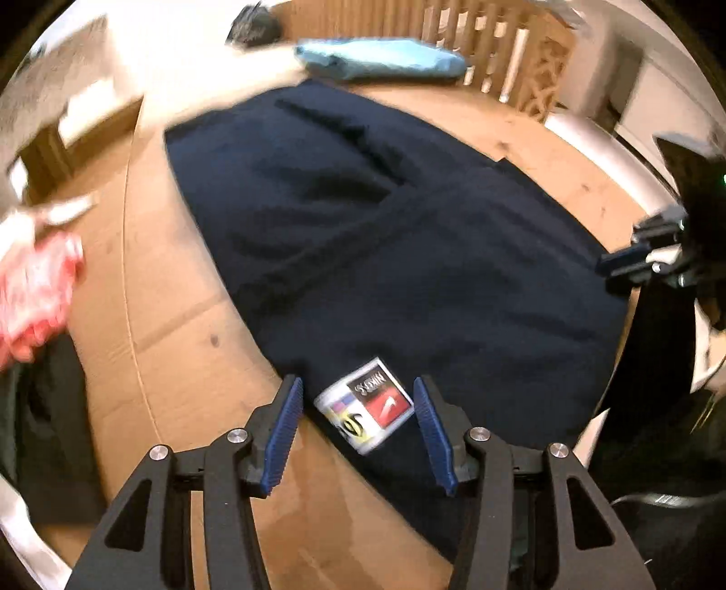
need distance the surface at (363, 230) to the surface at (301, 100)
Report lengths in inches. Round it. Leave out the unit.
10

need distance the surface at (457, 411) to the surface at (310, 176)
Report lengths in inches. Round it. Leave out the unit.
8

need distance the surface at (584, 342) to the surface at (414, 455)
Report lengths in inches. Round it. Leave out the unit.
6

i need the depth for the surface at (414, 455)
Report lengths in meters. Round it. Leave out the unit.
0.12

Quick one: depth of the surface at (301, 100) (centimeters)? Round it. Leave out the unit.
28

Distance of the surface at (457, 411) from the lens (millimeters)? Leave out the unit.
87

